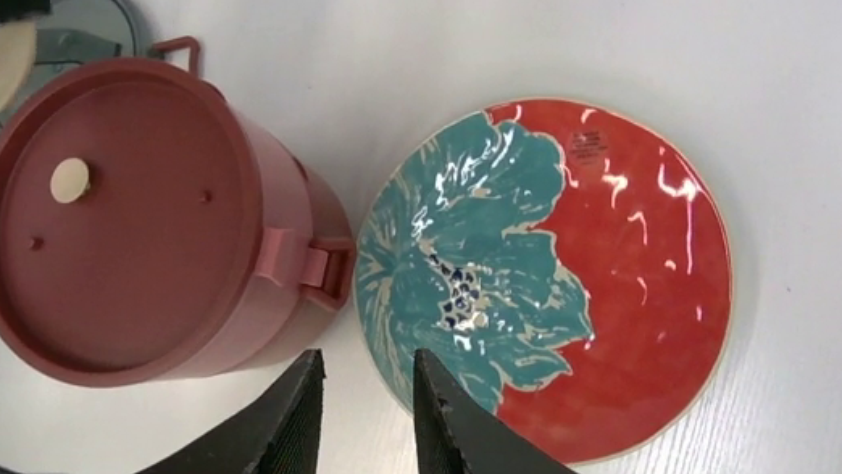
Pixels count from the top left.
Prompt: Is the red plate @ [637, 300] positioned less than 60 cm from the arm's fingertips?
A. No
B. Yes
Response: B

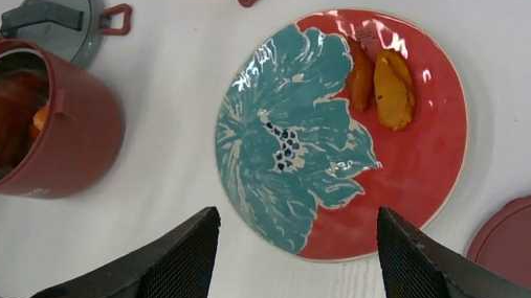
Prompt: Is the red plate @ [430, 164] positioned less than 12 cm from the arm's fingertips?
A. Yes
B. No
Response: B

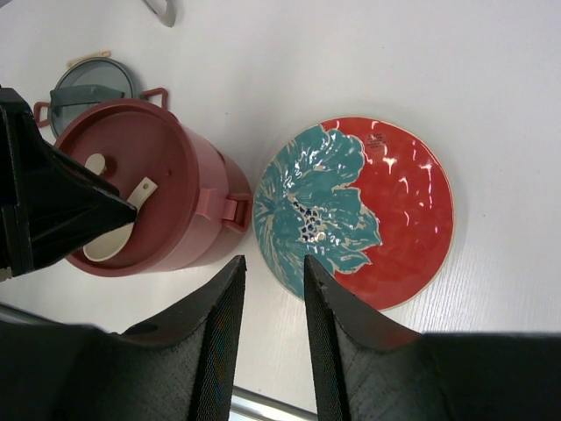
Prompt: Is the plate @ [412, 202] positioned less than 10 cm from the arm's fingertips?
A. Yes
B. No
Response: B

